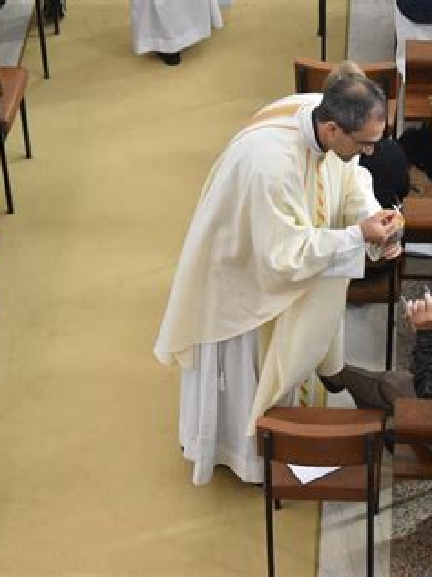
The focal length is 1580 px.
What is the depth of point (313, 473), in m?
5.45
